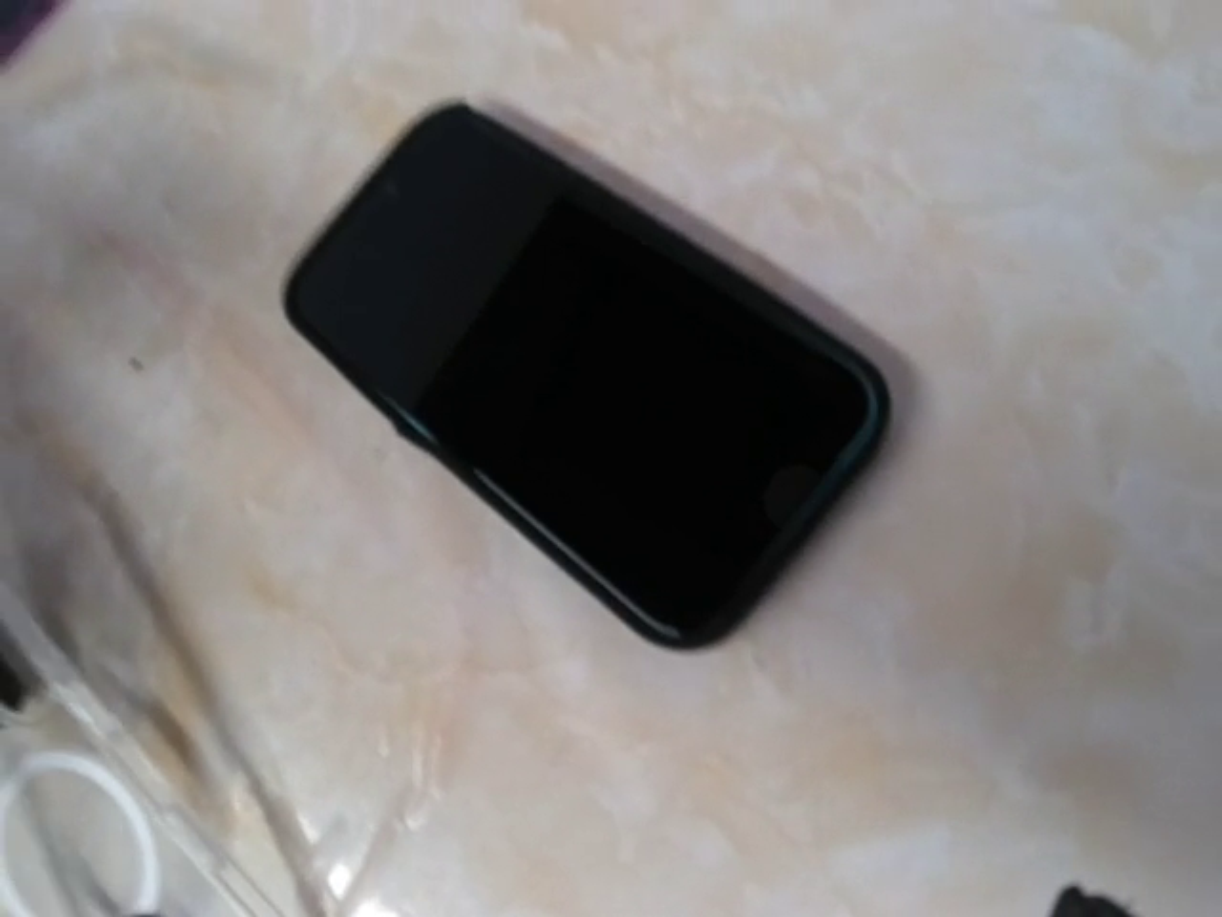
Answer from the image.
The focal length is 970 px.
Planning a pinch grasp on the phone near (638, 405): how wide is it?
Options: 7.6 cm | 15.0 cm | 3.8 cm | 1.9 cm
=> 7.6 cm
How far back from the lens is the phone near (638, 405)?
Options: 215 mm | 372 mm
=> 215 mm
